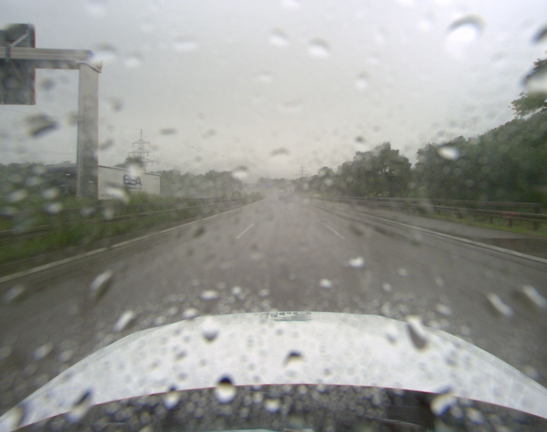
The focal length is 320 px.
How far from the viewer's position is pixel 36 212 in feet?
29.9

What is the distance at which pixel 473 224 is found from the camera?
1502cm

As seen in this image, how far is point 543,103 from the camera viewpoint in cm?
2073

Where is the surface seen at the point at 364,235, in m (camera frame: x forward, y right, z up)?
(11.72, 3.39, -0.68)

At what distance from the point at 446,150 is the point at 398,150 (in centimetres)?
1426

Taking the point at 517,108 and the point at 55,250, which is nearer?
the point at 55,250

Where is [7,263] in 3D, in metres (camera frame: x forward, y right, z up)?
(7.44, -6.04, -1.03)

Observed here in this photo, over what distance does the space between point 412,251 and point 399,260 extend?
126 cm

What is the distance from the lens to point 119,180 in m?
29.3

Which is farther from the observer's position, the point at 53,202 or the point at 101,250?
the point at 53,202

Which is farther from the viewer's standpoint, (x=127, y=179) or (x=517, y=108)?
(x=127, y=179)

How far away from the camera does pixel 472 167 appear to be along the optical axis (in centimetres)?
5920

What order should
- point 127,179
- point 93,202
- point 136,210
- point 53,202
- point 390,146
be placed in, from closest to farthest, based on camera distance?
point 53,202
point 93,202
point 136,210
point 127,179
point 390,146

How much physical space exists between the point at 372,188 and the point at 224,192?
77.1 feet

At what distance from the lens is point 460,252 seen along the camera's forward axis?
843 cm

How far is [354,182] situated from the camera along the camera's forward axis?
62.2 m

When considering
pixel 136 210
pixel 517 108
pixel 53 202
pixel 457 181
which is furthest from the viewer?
pixel 457 181

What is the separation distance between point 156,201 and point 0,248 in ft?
34.2

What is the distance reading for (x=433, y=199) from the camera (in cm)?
2059

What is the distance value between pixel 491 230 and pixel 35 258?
16080mm

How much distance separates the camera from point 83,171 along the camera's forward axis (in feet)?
45.3

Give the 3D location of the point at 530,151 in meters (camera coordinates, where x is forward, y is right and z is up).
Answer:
(57.12, 48.23, 12.08)

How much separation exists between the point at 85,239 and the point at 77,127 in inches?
239
